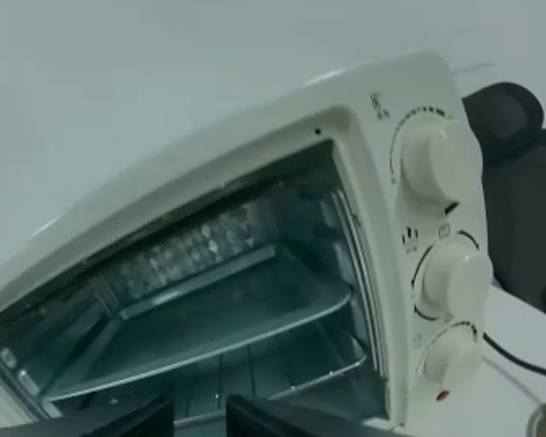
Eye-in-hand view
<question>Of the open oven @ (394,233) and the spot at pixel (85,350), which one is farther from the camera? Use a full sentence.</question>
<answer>Of the spot at pixel (85,350) and the open oven @ (394,233), the one with the larger depth is the spot at pixel (85,350).</answer>
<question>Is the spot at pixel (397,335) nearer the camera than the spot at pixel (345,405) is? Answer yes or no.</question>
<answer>yes</answer>
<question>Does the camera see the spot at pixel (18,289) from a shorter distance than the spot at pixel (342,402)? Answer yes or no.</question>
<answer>yes</answer>
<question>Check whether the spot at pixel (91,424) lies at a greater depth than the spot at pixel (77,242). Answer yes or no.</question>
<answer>no</answer>
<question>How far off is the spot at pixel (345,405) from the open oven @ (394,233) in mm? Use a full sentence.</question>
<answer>The estimated distance from the spot at pixel (345,405) to the open oven @ (394,233) is 172 millimeters.</answer>
